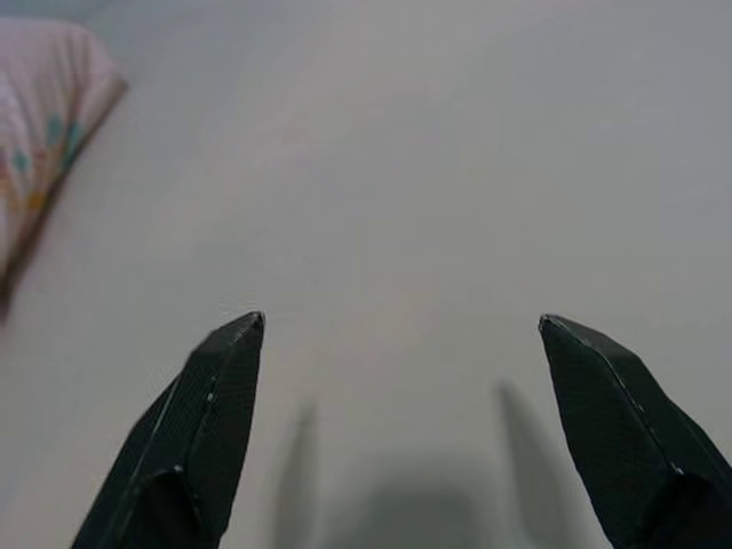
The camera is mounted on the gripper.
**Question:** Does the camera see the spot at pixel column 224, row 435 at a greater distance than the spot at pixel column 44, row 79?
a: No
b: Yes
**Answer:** a

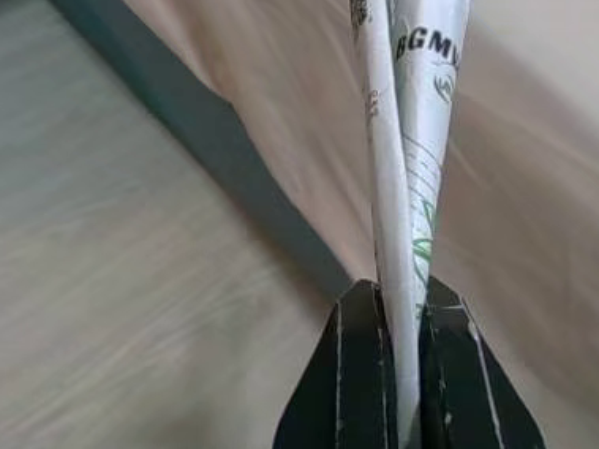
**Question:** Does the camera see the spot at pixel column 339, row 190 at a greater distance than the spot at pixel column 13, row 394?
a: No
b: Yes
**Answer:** a

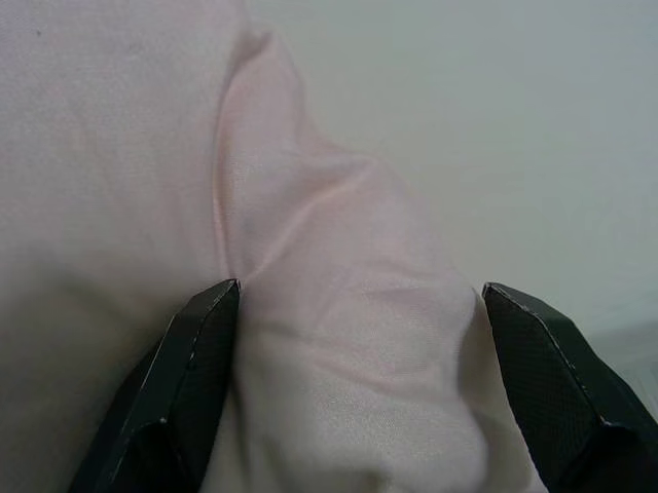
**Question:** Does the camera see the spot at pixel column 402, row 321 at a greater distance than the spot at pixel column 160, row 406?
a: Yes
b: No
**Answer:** a

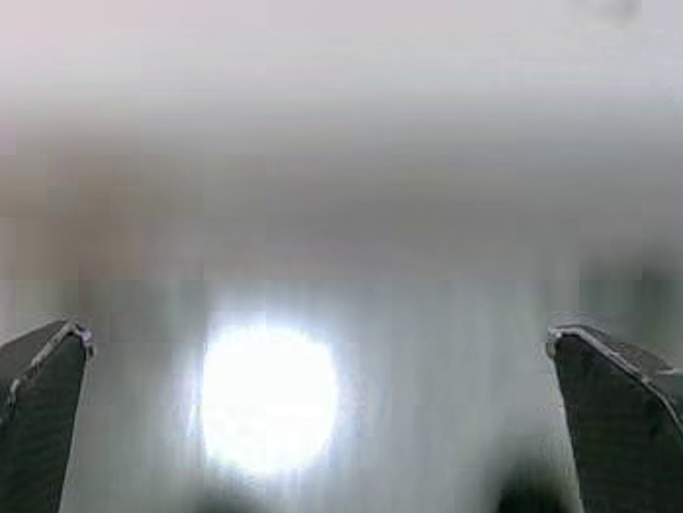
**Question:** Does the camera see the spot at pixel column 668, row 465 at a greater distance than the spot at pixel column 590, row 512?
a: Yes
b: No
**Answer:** b

